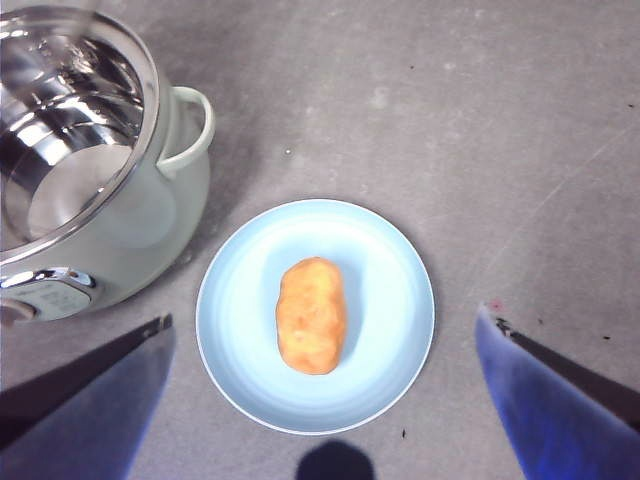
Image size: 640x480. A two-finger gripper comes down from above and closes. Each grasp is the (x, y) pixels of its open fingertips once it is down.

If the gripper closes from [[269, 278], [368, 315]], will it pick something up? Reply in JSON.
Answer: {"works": true}

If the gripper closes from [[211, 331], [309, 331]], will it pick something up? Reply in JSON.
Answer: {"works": false, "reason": "finger_hits_object"}

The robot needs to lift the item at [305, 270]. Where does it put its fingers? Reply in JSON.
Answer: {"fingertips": [[266, 320], [359, 315]]}

